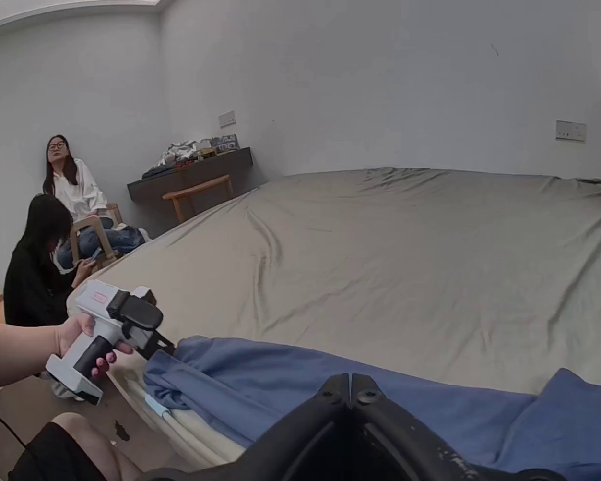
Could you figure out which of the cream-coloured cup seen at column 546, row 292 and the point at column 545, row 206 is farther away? I don't see a cream-coloured cup.
